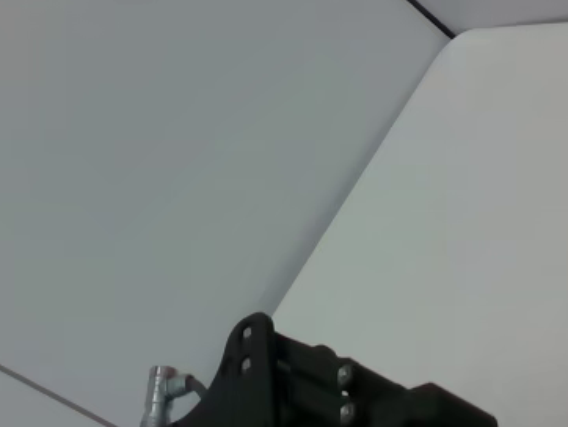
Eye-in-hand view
**Report the depth value at the surface at (436, 277).**
0.601 metres.

**Which object, the surface at (419, 91) or the surface at (474, 341), has more distance to the camera?**
The surface at (419, 91).

**depth of the surface at (380, 195)**
0.711 metres.

**Camera distance of the surface at (99, 321)?**
0.687 metres.

**The surface at (553, 165) is it farther from camera than the surface at (333, 316)? Answer yes or no.**
No.

